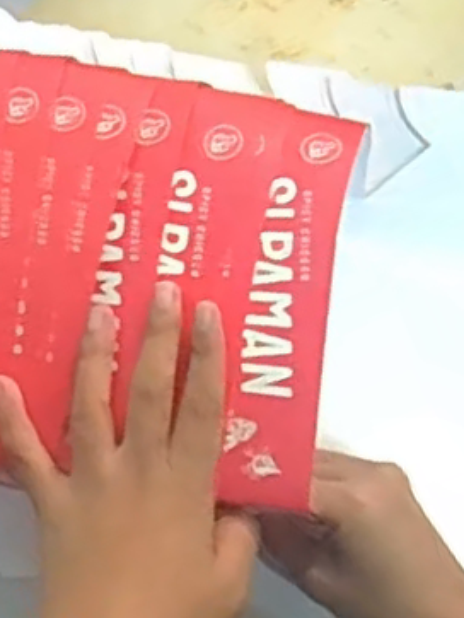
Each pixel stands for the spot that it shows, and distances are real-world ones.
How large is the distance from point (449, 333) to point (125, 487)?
0.222m

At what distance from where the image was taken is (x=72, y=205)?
0.419m

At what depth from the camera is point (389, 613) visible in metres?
0.442

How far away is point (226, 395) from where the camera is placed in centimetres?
40.0

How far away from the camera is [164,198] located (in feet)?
1.379

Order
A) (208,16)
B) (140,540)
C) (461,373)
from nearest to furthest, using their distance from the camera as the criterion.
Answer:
(140,540) < (461,373) < (208,16)

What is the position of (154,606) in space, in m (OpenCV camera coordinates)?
(-0.027, 0.101, 0.358)

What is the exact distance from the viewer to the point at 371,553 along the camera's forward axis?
0.437 metres

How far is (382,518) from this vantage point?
43.7 centimetres

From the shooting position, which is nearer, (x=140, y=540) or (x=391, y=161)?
(x=140, y=540)

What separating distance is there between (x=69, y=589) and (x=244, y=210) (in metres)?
0.159

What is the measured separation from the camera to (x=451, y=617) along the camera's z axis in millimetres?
442

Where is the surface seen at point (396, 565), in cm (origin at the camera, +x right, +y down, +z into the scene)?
(6.7, 10.5, 43.7)

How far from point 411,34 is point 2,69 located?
0.947 feet

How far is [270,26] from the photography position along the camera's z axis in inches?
24.62

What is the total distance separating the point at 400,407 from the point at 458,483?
4.7cm

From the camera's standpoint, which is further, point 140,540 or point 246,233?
point 246,233

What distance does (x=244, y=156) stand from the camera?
0.423 meters

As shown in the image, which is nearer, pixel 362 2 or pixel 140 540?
pixel 140 540

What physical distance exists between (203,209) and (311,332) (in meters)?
0.068

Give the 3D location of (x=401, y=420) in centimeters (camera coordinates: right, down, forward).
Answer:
(8.6, 5.7, 53.9)

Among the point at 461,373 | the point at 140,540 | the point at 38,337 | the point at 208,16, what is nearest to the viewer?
the point at 140,540

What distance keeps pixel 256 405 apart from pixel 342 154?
4.18 inches
